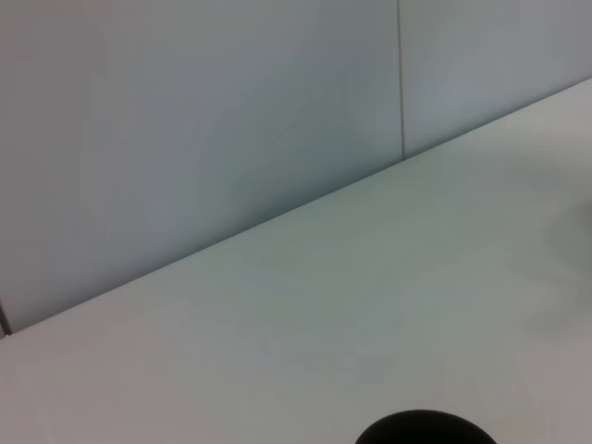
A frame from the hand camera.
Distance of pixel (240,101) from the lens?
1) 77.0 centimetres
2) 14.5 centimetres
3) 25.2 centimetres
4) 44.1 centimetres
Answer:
4
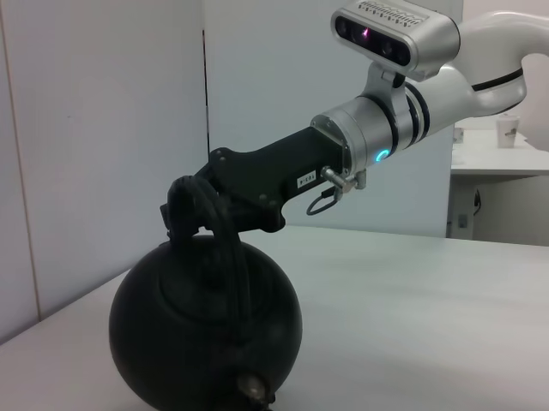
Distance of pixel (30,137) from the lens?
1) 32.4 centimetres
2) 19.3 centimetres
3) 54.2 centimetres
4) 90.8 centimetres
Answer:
3
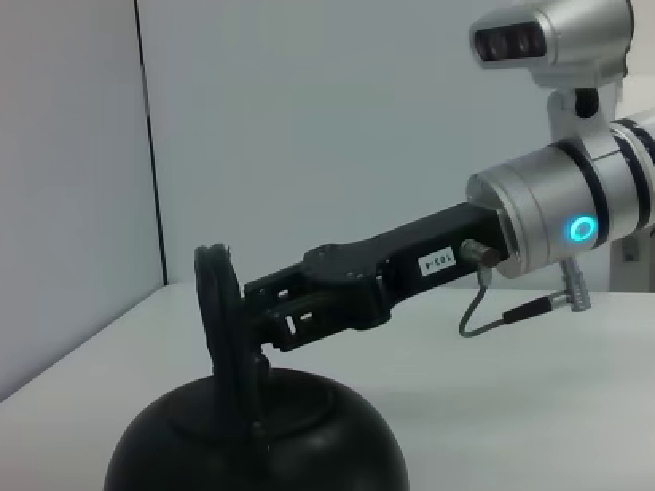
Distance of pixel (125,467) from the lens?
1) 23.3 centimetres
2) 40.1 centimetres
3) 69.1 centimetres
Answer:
2
